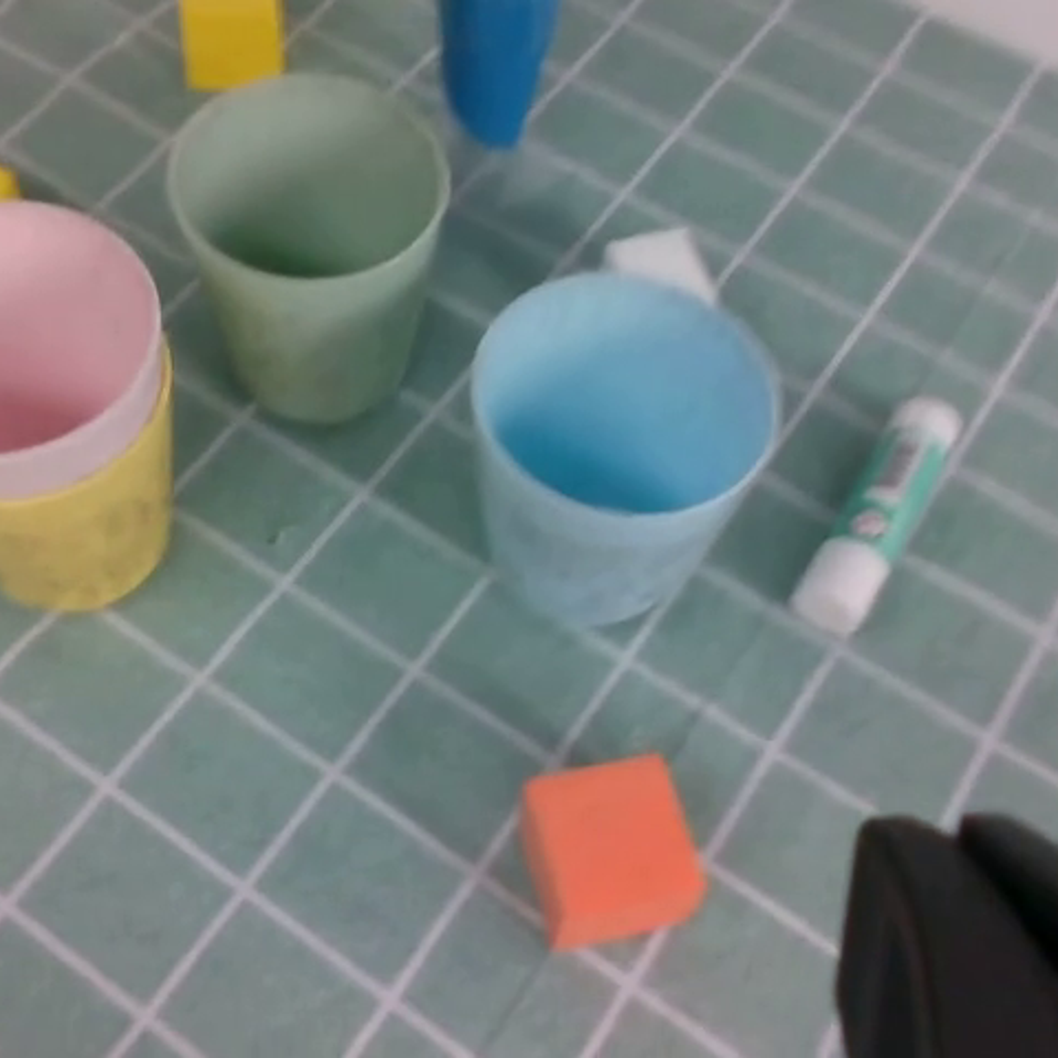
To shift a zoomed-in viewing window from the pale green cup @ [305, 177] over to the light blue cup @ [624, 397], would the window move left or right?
right
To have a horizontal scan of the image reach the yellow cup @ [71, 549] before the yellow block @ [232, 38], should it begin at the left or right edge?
left
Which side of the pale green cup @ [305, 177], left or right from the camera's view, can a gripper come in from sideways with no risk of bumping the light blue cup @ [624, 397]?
left
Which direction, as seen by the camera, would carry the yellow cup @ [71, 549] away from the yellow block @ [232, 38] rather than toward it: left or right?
left
